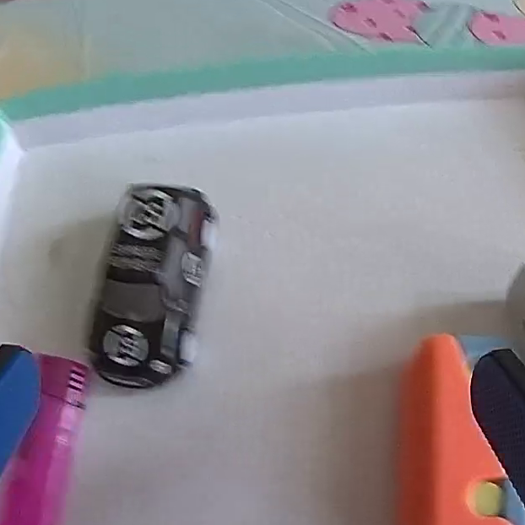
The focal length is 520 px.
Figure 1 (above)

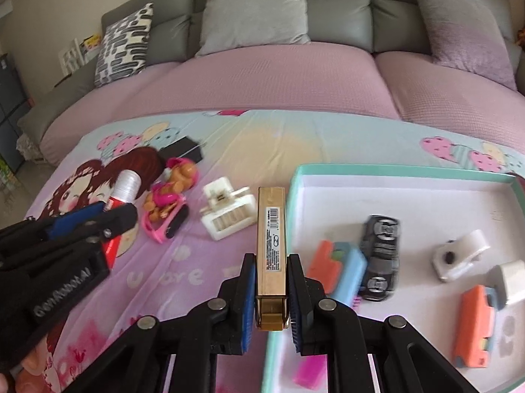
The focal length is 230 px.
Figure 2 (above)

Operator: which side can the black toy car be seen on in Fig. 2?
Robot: right
